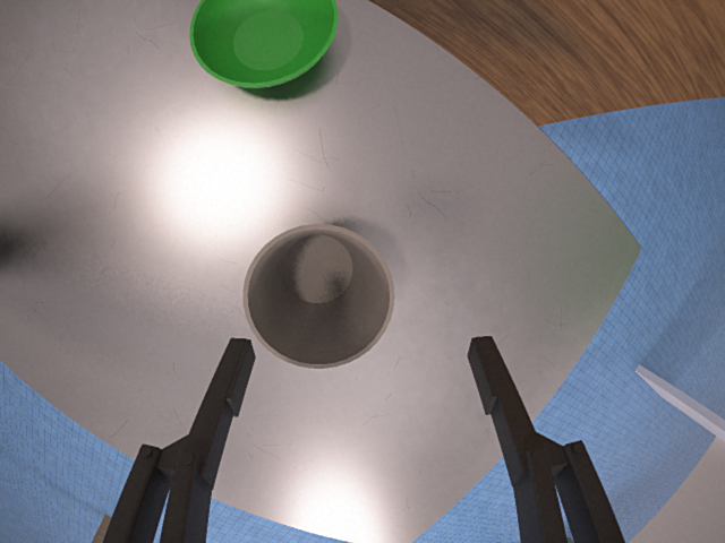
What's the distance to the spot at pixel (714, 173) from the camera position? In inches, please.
About 44.3 in.
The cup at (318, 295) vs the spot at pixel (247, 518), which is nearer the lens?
The cup at (318, 295).
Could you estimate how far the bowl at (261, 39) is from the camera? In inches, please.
About 8.9 in.
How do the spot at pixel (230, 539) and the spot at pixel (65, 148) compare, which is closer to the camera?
The spot at pixel (65, 148).
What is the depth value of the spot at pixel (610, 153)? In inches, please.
About 39.7 in.
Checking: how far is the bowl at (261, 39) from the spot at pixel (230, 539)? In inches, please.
About 73.0 in.
